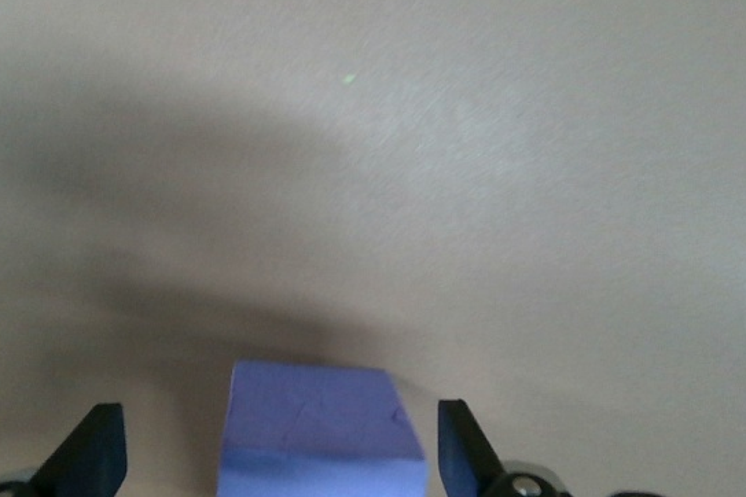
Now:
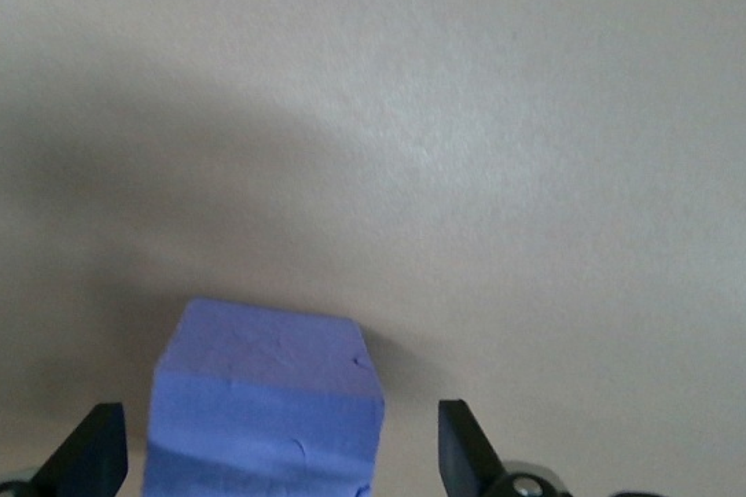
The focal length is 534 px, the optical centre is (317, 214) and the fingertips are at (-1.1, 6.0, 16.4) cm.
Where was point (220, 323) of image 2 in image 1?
[266, 388]
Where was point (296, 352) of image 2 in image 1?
[339, 413]
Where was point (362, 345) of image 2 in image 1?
[397, 399]
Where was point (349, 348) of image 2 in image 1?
[387, 403]
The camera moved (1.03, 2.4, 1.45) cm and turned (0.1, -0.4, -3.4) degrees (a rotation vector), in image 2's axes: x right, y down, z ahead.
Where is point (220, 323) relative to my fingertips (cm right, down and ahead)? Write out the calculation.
Match in image 1: (266, 388)
Lens distortion: small
Without the rotation = (266, 388) rotated by (-0.1, 0.4, 3.4) degrees = (259, 386)
Parallax in y = 386 - 323 = 63 px
Pixels from centre = 386 - 214 = 172 px
Depth = (focal length * move down - pixels from centre * move ahead) / parallax = (534 * 2.4 - 172 * 1.45) / 63 = (1281.6 - 249.4) / 63 = 1032.2 / 63 = 16.4 cm
Right of the camera = (x - centre x) * depth / focal length = (220 - 317) * 16.4 / 534 = -3.0 cm
Down from the camera = (y - centre y) * depth / focal length = (323 - 214) * 16.4 / 534 = 3.3 cm
From the fingertips = (right, down, depth) - fingertips = (-3.0, 3.3, 16.4) - (-1.1, 6.0, 16.4) = (-1.9, -2.7, 0.0) cm
Between the fingers? no
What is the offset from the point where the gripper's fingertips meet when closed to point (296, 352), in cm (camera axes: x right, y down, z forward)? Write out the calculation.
Match in image 1: (339, 413)
Lens distortion: small
Without the rotation = (339, 413) rotated by (-0.1, 0.4, 3.4) degrees = (331, 415)
Parallax in y = 415 - 352 = 63 px
Pixels from centre = 415 - 214 = 201 px
Depth = (focal length * move down - pixels from centre * move ahead) / parallax = (534 * 2.4 - 201 * 1.45) / 63 = (1281.6 - 291.45) / 63 = 990.15 / 63 = 15.7 cm
Right of the camera = (x - centre x) * depth / focal length = (296 - 317) * 15.7 / 534 = -0.6 cm
Down from the camera = (y - centre y) * depth / focal length = (352 - 214) * 15.7 / 534 = 4.1 cm
From the fingertips = (right, down, depth) - fingertips = (-0.6, 4.1, 15.7) - (-1.1, 6.0, 16.4) = (0.5, -1.9, -0.7) cm
Between the fingers? no
